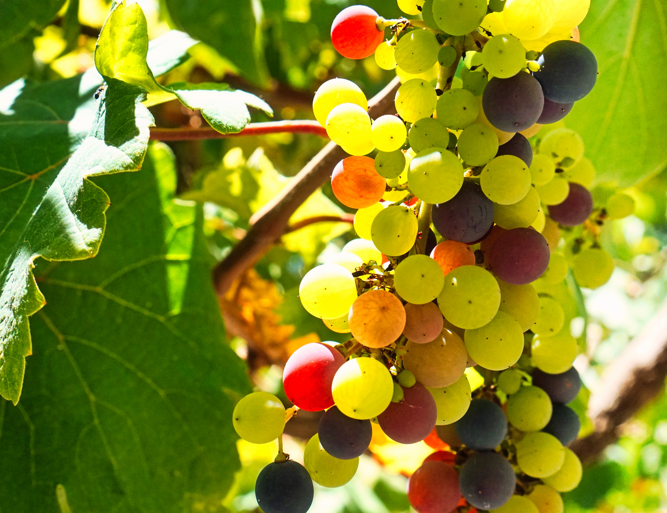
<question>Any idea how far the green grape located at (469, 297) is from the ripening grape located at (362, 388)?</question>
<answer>3.4cm.</answer>
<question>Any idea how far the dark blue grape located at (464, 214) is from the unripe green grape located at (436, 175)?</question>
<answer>1.3cm.</answer>
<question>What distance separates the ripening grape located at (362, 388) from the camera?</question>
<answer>16.0cm.</answer>
